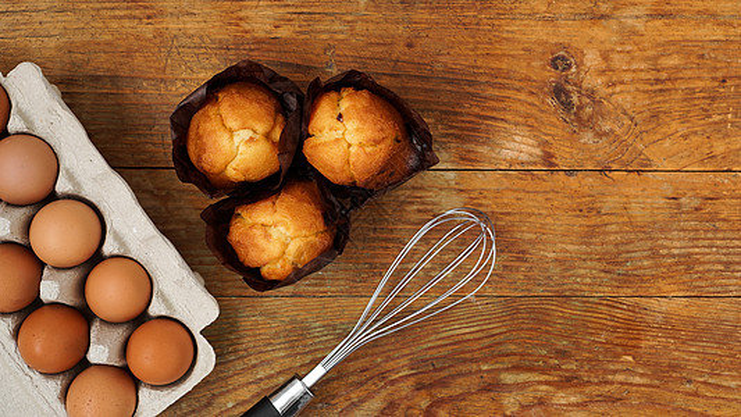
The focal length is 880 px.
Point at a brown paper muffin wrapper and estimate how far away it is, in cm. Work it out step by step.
Position in the image: (253, 275)
Opposite edges: (206, 239), (349, 225)
Apparent span = sqrt((349 - 206)^2 + (239 - 225)^2) = 144 px
True span: about 9.0 cm
Distance from the camera = focal length * true span / apparent span = 880 * 9.0 / 144 = 55.0 cm
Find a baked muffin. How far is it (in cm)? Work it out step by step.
Position in the image: (356, 139)
Opposite edges: (312, 109), (405, 171)
Apparent span = sqrt((405 - 312)^2 + (171 - 109)^2) = 112 px
True span: about 6.8 cm
Distance from the camera = focal length * true span / apparent span = 880 * 6.8 / 112 = 53.4 cm
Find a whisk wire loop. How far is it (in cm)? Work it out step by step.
Position in the image: (428, 310)
Opposite edges: (305, 382), (490, 221)
Apparent span = sqrt((490 - 305)^2 + (382 - 221)^2) = 245 px
True span: about 16.7 cm
Distance from the camera = focal length * true span / apparent span = 880 * 16.7 / 245 = 60.0 cm
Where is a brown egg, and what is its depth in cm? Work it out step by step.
Position in the image: (53, 338)
Opposite edges: (22, 357), (86, 320)
Apparent span = sqrt((86 - 22)^2 + (357 - 320)^2) = 74 px
True span: about 4.5 cm
Distance from the camera = focal length * true span / apparent span = 880 * 4.5 / 74 = 53.5 cm
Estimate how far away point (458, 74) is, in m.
0.604
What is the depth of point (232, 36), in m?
0.599
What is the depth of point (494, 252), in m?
0.598
